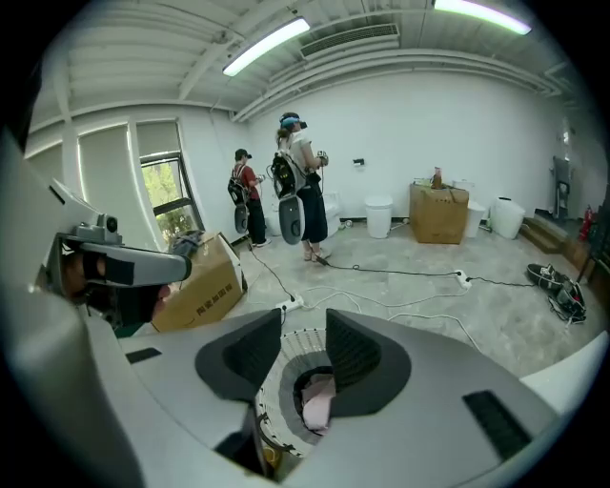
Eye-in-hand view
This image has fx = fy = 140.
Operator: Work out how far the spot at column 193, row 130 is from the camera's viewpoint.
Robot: 176.2 cm, roughly.
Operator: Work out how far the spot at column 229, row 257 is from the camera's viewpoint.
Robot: 112.0 cm, roughly.
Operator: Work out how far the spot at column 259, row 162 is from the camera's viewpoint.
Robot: 298.4 cm, roughly.
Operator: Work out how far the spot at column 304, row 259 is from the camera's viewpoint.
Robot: 175.5 cm, roughly.
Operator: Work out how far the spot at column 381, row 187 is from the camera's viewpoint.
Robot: 216.1 cm, roughly.
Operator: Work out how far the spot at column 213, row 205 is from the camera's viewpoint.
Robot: 235.3 cm, roughly.
